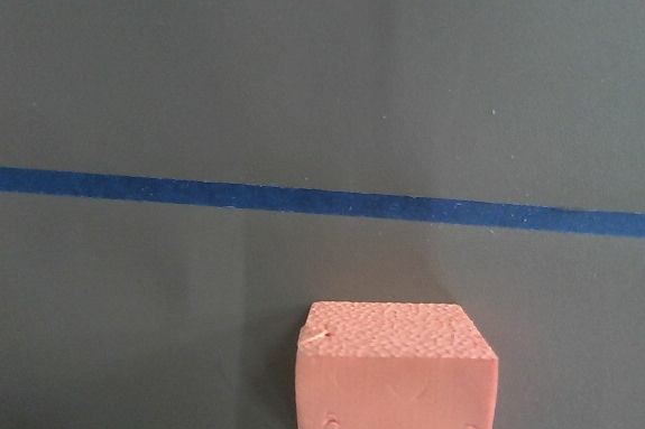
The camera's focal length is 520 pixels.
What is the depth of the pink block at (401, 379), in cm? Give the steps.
Actual size ≈ 5.8 cm
Edges: (296, 379), (497, 379)
Apparent size = 497 - 296 = 201 px
Distance = focal length · actual size / apparent size = 520 · 5.8 / 201 = 15.0 cm
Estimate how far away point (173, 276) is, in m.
0.210
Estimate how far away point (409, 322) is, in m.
0.186
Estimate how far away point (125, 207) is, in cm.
20.9
